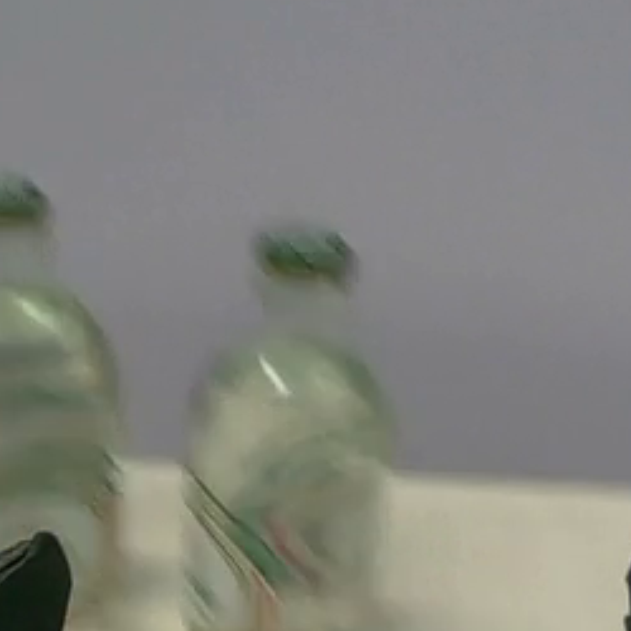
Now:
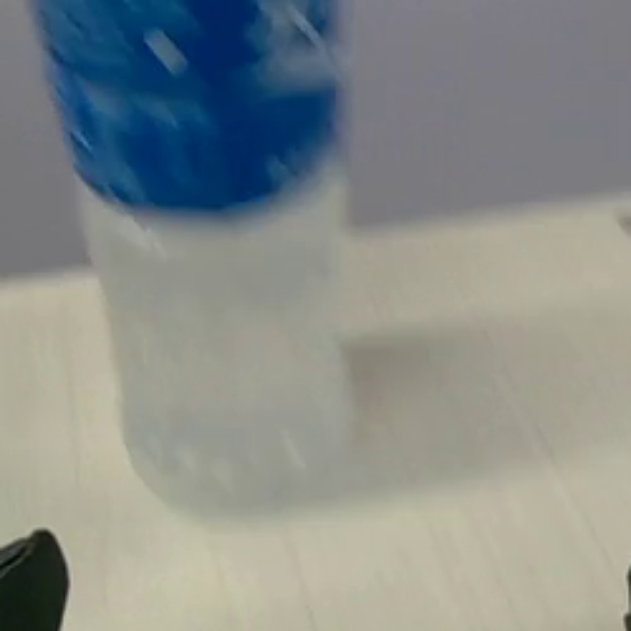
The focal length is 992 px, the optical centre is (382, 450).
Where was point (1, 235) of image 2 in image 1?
[417, 447]
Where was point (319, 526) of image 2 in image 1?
out of view
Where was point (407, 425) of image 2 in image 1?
out of view
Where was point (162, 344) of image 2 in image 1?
out of view
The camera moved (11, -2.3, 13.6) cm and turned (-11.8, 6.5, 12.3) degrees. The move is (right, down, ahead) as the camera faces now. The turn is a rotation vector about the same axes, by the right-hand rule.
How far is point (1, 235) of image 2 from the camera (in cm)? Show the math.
Match in image 1: (417, 447)
Lens distortion: small
Without the rotation = (417, 447) rotated by (11.8, -6.5, -12.3) degrees = (280, 245)
Shift in x = 280 - 1 = 279 px
Pixels from centre = 280 - 382 = -102 px
Depth = (focal length × move right - pixels from centre × move ahead) / shift = (992 × 11 - (-102) × 13.6) / 279 = (10912 - (-1387.2)) / 279 = 12299.2 / 279 = 44.1 cm
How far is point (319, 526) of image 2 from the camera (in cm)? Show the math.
Match in image 1: out of view, so can't triangulate
Depth by eye ≈ 26.7 cm
